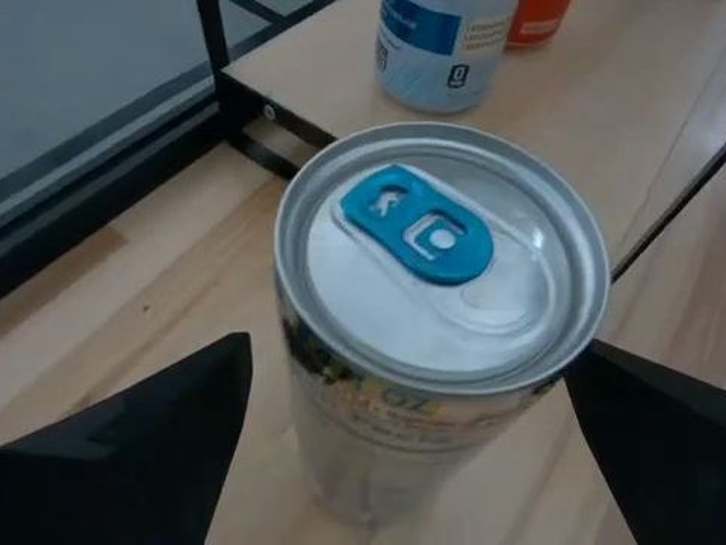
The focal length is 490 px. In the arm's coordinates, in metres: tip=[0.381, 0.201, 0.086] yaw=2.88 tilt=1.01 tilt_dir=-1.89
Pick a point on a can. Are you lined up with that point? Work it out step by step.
Can: at (442, 37)
Where the gripper would land if it went straight down: (422, 362)
Error right in the picture ~ 0.015 m
Error up in the picture ~ 0.142 m
Picture right, in the arm's axes = (cos(yaw), sin(yaw)) = (cos(2.88), sin(2.88)) = (-0.966, 0.259)
Picture up, in the arm's axes = (-sin(yaw), cos(yaw)) = (-0.259, -0.966)
Move = error right * picture right + error up * picture up = 0.015 * (-0.966, 0.259) + 0.142 * (-0.259, -0.966) = (-0.051, -0.133) m
New position = tip + move = (0.381, 0.201) + (-0.051, -0.133) = (0.330, 0.068) m
Length of the move = sqrt((-0.051)**2 + (-0.133)**2) = 0.142 m
Lined up (within 0.02 m)? 0.142 >= 0.02, so no
